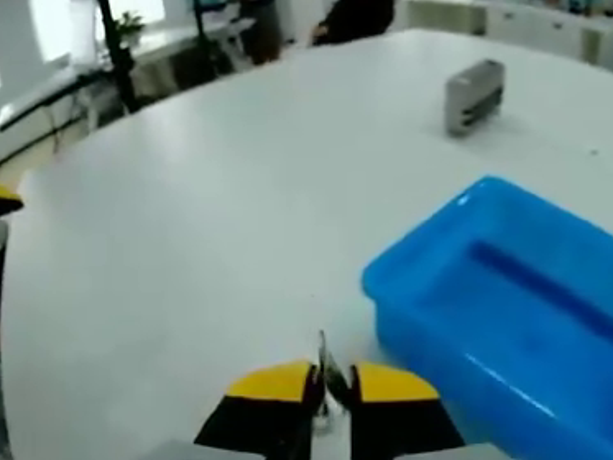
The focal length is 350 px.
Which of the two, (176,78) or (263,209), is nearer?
(263,209)

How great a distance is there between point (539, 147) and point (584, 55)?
7.686ft

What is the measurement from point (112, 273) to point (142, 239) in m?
0.046

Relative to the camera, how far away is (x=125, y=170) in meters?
0.412

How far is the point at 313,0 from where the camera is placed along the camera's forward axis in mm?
3356

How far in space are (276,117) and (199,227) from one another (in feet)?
0.776

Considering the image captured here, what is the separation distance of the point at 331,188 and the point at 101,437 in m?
0.273

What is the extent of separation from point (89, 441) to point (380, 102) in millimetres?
502

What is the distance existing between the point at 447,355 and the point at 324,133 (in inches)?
12.69

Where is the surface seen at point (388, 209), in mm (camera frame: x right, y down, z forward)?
(68, -16, 282)

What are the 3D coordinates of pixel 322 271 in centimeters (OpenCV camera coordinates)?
(1.1, 2.9, 24.1)

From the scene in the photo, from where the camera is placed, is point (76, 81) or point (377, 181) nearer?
point (377, 181)

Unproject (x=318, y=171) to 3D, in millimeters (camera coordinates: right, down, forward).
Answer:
(11, -57, 340)

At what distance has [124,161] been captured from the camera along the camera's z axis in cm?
43.6

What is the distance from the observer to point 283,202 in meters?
0.308

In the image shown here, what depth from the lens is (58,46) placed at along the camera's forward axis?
2709 millimetres

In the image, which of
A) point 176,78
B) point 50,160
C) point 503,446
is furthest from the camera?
point 176,78

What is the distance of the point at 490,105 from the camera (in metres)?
0.367

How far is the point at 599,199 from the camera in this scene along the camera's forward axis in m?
0.242

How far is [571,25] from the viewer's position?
1.515 metres

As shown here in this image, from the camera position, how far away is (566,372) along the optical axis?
0.471 feet

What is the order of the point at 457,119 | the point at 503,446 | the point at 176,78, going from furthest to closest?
1. the point at 176,78
2. the point at 457,119
3. the point at 503,446

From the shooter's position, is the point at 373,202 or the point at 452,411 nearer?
the point at 452,411
